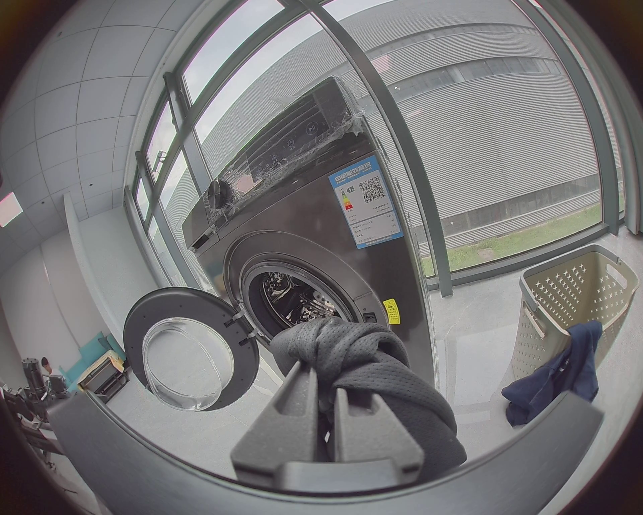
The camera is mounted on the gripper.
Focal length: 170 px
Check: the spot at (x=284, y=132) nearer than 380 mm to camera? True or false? true
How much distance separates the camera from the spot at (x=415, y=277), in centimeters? 23.2 cm.
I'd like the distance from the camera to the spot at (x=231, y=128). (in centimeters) Around 108.6 cm.
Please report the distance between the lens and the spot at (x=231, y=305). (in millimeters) It's about 506 mm away.
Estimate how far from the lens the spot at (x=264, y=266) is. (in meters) The spot at (x=264, y=266) sits about 0.358 m away.
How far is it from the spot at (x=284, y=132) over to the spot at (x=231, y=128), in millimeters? They're about 1382 mm apart.
